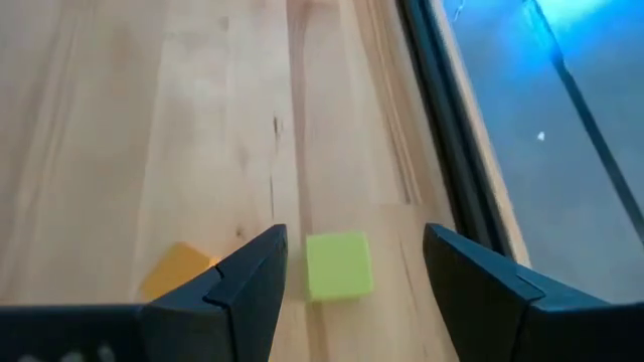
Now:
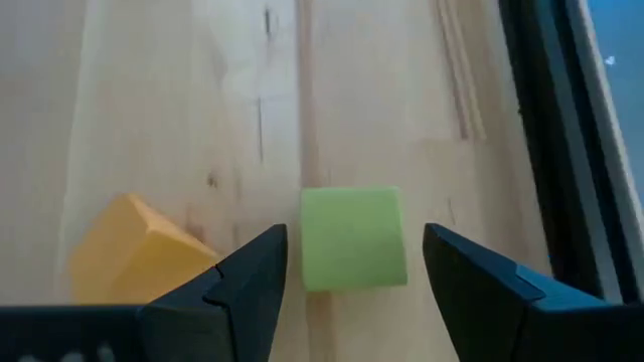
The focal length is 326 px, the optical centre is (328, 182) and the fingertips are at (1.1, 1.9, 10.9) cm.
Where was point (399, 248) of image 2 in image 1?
[367, 271]
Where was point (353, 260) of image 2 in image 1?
[340, 278]
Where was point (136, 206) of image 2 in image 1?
[188, 250]
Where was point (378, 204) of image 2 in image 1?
[353, 243]
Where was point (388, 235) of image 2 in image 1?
[361, 263]
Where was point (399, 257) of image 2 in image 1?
[367, 276]
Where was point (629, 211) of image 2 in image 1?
[511, 255]
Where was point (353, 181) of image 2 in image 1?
[336, 230]
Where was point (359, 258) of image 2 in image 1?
[343, 277]
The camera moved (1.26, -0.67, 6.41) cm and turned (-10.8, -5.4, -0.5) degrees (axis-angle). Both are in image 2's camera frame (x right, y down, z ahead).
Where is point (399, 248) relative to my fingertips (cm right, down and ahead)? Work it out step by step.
In image 1: (367, 271)
Lens distortion: small
Without the rotation = (367, 271) rotated by (10.8, 5.4, 0.5) degrees = (396, 209)
Shift in y = 209 − 248 = -39 px
Pixels from centre = 209 − 182 = 27 px
Depth = (focal length × move down − pixels from centre × move ahead) / shift = (326 × (-0.67) − 27 × 6.41) / (-39) = (-218.42 − 173.07) / (-39) = -391.49 / (-39) = 10.0 cm
Right of the camera = (x − centre x) × depth / focal length = (399 − 328) × 10.0 / 326 = 2.2 cm
Down from the camera = (y − centre y) × depth / focal length = (248 − 182) × 10.0 / 326 = 2.0 cm
From the fingertips = (right, down, depth) − fingertips = (2.2, 2.0, 10.0) − (1.1, 1.9, 10.9) = (1.1, 0.1, -0.9) cm
Is that point where the fingertips would close? yes
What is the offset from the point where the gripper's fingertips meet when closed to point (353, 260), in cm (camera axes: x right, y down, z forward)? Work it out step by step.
In image 1: (340, 278)
Lens distortion: small
Without the rotation = (340, 278) rotated by (10.8, 5.4, 0.5) degrees = (369, 215)
Shift in y = 215 − 260 = -45 px
Pixels from centre = 215 − 182 = 33 px
Depth = (focal length × move down − pixels from centre × move ahead) / shift = (326 × (-0.67) − 33 × 6.41) / (-45) = (-218.42 − 211.53) / (-45) = -429.95 / (-45) = 9.6 cm
Right of the camera = (x − centre x) × depth / focal length = (353 − 328) × 9.6 / 326 = 0.7 cm
Down from the camera = (y − centre y) × depth / focal length = (260 − 182) × 9.6 / 326 = 2.3 cm
From the fingertips = (right, down, depth) − fingertips = (0.7, 2.3, 9.6) − (1.1, 1.9, 10.9) = (-0.4, 0.4, -1.3) cm
Is that point where the fingertips would close? yes
